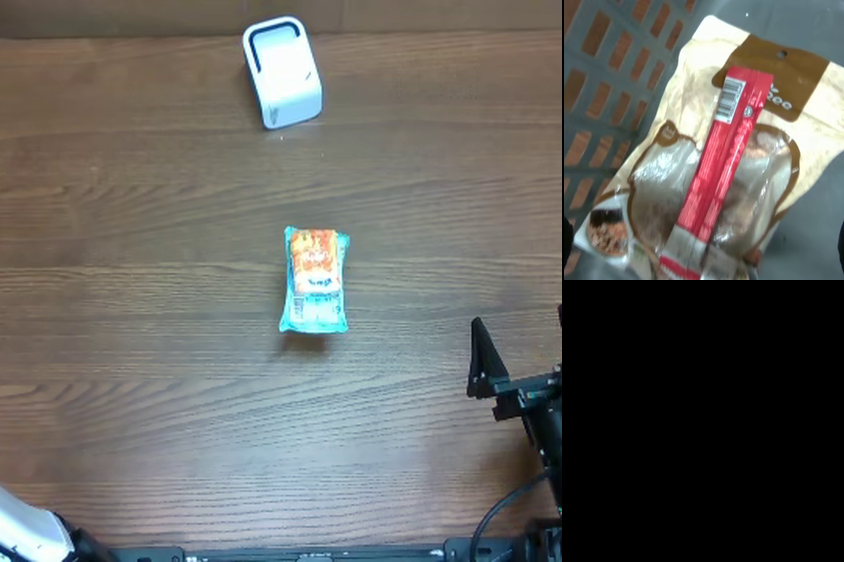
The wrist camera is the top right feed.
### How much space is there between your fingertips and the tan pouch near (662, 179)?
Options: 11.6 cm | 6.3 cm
11.6 cm

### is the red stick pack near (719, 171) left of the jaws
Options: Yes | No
No

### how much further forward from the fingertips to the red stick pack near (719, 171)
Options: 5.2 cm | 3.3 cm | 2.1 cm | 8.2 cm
8.2 cm

